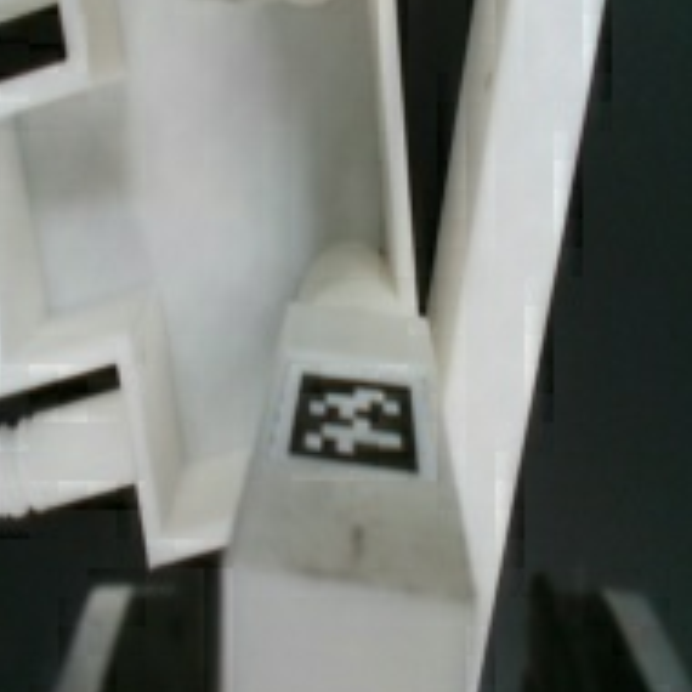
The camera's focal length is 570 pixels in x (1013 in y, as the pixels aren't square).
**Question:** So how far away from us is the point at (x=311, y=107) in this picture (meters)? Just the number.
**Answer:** 0.15

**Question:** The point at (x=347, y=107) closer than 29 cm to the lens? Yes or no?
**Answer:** yes

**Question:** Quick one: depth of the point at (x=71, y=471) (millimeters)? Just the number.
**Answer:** 149

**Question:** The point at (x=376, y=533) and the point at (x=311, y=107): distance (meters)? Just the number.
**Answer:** 0.09

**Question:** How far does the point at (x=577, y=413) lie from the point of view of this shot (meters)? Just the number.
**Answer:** 0.17

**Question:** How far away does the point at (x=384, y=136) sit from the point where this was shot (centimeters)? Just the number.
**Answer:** 14

